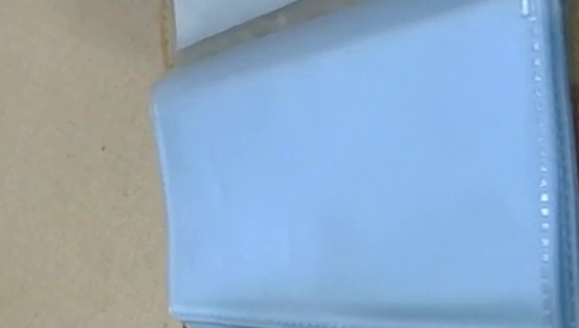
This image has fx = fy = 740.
[request] Is the spot at pixel [473, 304] farther from the camera than the spot at pixel [11, 84]? (Y/N)
[reply] N
[request] How far away does the spot at pixel [272, 134] sit from the point where this was shot (mm)?
[reply] 147 mm
[request] Work out how far the bluish stitched pocket at [369, 166] is from the camera's viewpoint. Use mm.
[reply] 131 mm
[request] Tell me the distance from the camera to the spot at pixel [12, 36]. Use mm.
[reply] 253 mm
[request] What's the depth of the spot at pixel [516, 327] in this frame (mm)?
[reply] 110 mm
[request] How far is the spot at pixel [19, 313] from me, looking through this camera (mm)?
[reply] 249 mm
[request] Is the spot at pixel [398, 53] less than 180 mm away from where the picture was taken? (Y/N)
[reply] Y
